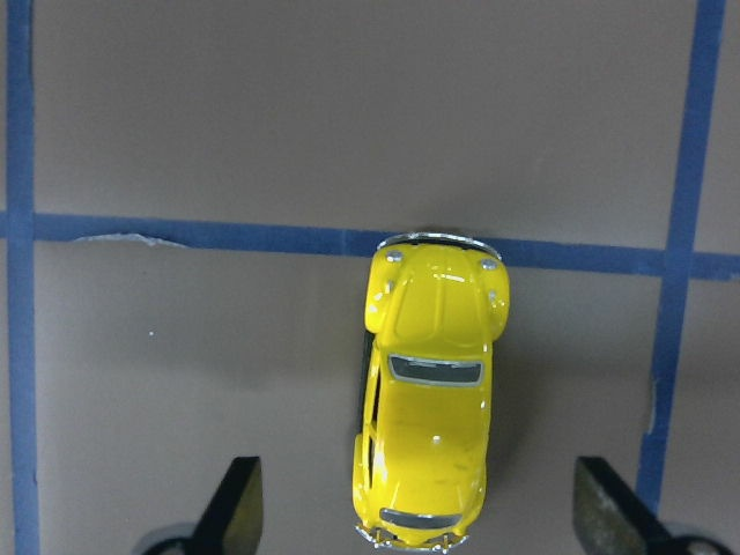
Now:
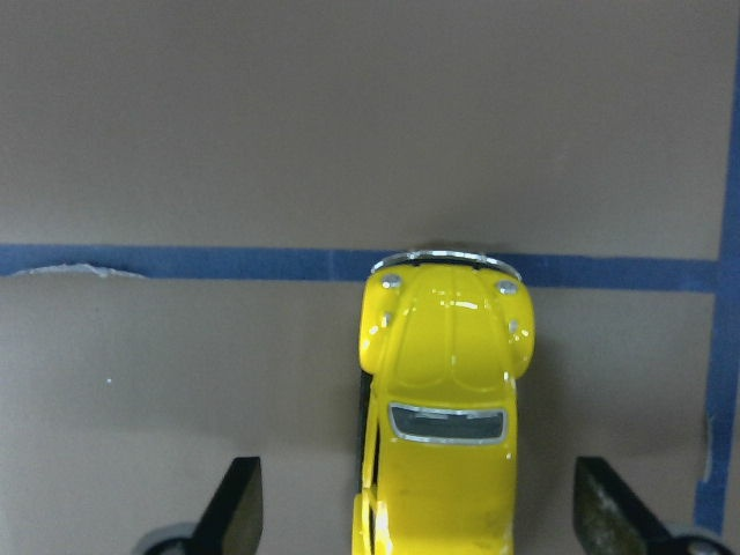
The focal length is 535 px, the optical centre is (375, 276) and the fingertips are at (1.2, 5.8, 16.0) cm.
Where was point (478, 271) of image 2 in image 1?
[465, 251]
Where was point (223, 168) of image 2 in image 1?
[257, 157]
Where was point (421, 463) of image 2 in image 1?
[413, 399]
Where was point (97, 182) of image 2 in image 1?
[149, 164]
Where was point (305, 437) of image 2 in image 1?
[315, 384]
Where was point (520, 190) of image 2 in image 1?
[504, 185]
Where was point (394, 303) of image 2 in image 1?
[396, 274]
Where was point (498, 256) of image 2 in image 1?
[483, 239]
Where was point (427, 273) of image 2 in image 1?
[423, 251]
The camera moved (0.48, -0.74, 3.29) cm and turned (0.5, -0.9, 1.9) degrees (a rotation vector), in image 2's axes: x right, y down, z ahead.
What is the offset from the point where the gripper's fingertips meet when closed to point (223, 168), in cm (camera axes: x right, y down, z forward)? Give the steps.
Match in image 1: (257, 157)
Lens distortion: small
Without the rotation = (257, 157) rotated by (-0.5, 0.9, -1.9) degrees = (262, 166)
Parallax in x = 262 - 223 = 39 px
Pixels from centre = 262 - 375 = -113 px
Depth = (focal length * move right - pixels from centre * move ahead) / parallax = (535 * 0.48 - (-113) * 3.29) / 39 = (256.8 - (-371.77)) / 39 = 628.57 / 39 = 16.1 cm
Right of the camera = (x - centre x) * depth / focal length = (223 - 375) * 16.1 / 535 = -4.6 cm
Down from the camera = (y - centre y) * depth / focal length = (168 - 276) * 16.1 / 535 = -3.3 cm
From the fingertips = (right, down, depth) - fingertips = (-4.6, -3.3, 16.1) - (1.2, 5.8, 16.0) = (-5.8, -9.1, 0.1) cm
If I closed now, would that point be between the fingertips? no
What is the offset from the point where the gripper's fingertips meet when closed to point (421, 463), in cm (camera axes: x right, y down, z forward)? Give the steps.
Match in image 1: (413, 399)
Lens distortion: small
Without the rotation = (413, 399) rotated by (-0.5, 0.9, -1.9) degrees = (426, 403)
Parallax in y = 403 - 463 = -60 px
Pixels from centre = 403 - 276 = 127 px
Depth = (focal length * move down - pixels from centre * move ahead) / parallax = (535 * (-0.74) - 127 * 3.29) / (-60) = (-395.9 - 417.83) / (-60) = -813.73 / (-60) = 13.6 cm
Right of the camera = (x - centre x) * depth / focal length = (421 - 375) * 13.6 / 535 = 1.2 cm
Down from the camera = (y - centre y) * depth / focal length = (463 - 276) * 13.6 / 535 = 4.8 cm
From the fingertips = (right, down, depth) - fingertips = (1.2, 4.8, 13.6) - (1.2, 5.8, 16.0) = (0.0, -1.0, -2.4) cm
If I closed now, would that point be between the fingertips? maybe
